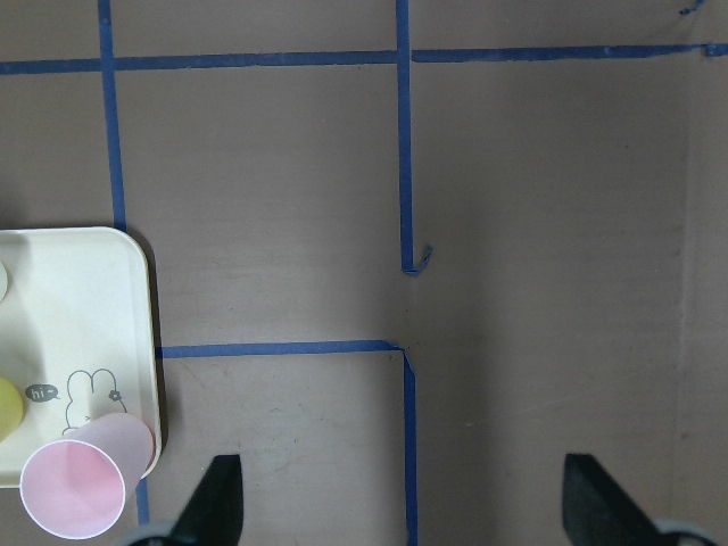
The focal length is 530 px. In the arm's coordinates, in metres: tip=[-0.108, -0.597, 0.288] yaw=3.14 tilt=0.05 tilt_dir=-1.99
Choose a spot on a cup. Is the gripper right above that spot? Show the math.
Cup: at (80, 480)
Where the gripper would land: (376, 320)
Offset right in the image ~ -0.251 m
Offset up in the image ~ -0.124 m
Image right, in the arm's axes = (cos(yaw), sin(yaw)) = (cos(3.14), sin(3.14)) = (-1.000, 0.002)
Image up, in the arm's axes = (-sin(yaw), cos(yaw)) = (-0.002, -1.000)
Move = offset right * image right + offset up * image up = -0.251 * (-1.000, 0.002) + (-0.124) * (-0.002, -1.000) = (0.251, 0.123) m
Goal = tip + move = (-0.108, -0.597) + (0.251, 0.123) = (0.143, -0.474) m
Length of the move = sqrt(0.251**2 + 0.123**2) = 0.280 m
Lined up (within 0.02 m)? 0.280 >= 0.02, so no
